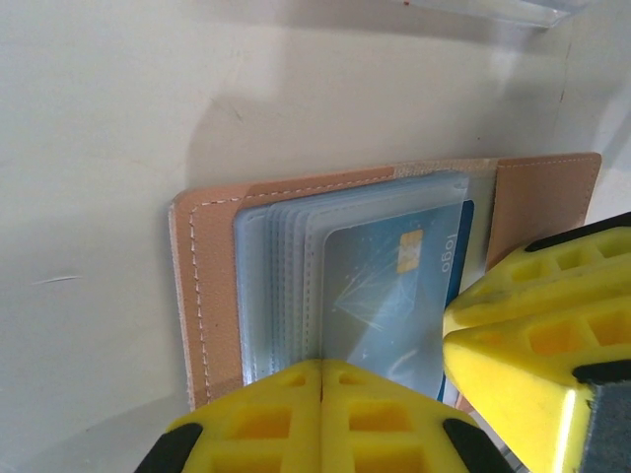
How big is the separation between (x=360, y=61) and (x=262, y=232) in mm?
47

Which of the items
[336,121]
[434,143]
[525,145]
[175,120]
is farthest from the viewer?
[525,145]

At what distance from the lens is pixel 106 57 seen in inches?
2.48

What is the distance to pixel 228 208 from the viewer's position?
7.8 centimetres

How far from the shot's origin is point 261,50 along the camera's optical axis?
7.7 cm

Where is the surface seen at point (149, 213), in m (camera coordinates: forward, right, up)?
(0.074, -0.032, 0.004)

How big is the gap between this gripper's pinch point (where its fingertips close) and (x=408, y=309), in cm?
3.1

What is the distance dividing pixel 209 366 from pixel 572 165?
148 mm

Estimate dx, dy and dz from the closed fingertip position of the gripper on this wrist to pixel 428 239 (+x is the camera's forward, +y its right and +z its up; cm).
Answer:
(0.9, 2.8, 3.4)

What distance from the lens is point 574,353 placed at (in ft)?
0.272

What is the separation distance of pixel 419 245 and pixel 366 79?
4.4 cm

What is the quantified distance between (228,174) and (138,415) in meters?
0.057

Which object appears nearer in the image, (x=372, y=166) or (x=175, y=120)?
(x=175, y=120)

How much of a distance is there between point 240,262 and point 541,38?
12.6 cm

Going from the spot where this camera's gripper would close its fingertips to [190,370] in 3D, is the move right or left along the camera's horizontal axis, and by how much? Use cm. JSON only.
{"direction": "left", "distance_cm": 2.9}

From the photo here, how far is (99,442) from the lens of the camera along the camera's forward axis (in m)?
0.082

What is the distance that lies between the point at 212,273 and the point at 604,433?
87mm

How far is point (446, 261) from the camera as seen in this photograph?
11.0 centimetres

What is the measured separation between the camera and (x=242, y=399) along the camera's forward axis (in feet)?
0.234

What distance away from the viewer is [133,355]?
0.081 metres

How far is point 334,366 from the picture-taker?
8.5cm

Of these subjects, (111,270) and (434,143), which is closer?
(111,270)

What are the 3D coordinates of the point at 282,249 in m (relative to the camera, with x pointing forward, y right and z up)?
(0.081, -0.007, -0.003)

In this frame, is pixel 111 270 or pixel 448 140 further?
pixel 448 140

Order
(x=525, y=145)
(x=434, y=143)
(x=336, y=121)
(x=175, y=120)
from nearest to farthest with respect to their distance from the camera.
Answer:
(x=175, y=120) < (x=336, y=121) < (x=434, y=143) < (x=525, y=145)

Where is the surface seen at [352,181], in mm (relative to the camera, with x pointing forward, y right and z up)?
(96, 9, 13)

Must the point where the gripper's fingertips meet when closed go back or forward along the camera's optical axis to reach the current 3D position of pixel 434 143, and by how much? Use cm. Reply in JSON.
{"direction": "forward", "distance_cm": 2.0}
